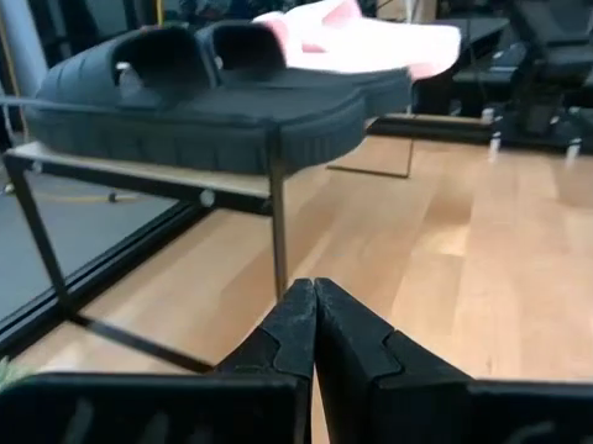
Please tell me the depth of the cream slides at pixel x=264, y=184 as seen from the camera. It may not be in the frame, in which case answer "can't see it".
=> can't see it
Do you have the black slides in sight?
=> yes
